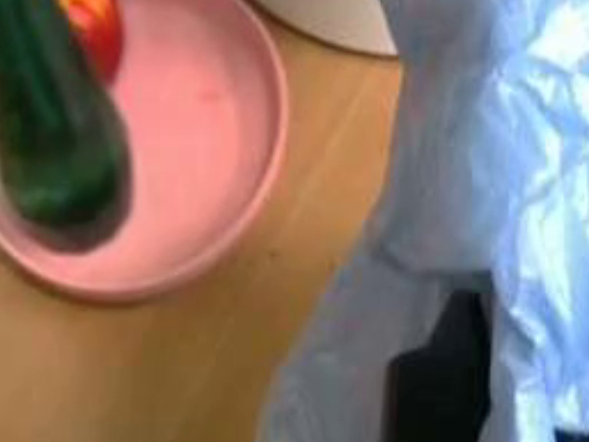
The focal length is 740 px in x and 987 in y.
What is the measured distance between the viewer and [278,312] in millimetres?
509

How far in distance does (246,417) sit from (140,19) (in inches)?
9.57

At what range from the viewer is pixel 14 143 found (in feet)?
1.541

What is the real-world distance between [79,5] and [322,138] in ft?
0.562

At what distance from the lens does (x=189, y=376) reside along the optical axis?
0.491 m

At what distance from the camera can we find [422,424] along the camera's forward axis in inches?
4.27

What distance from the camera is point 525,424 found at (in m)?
0.094

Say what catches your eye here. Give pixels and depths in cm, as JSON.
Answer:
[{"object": "green spray bottle", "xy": [42, 127], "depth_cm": 46.2}, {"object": "pink dish", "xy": [195, 136], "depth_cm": 55.5}]

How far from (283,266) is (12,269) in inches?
6.85

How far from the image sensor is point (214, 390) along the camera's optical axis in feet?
1.601

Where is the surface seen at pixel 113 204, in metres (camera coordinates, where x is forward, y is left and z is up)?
(0.509, 0.112, 0.006)

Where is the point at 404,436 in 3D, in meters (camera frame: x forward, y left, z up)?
(0.108, -0.016, -0.024)

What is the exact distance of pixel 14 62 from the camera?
0.440 meters

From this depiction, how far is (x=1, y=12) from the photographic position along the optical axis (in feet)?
1.391

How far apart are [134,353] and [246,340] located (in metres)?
0.071
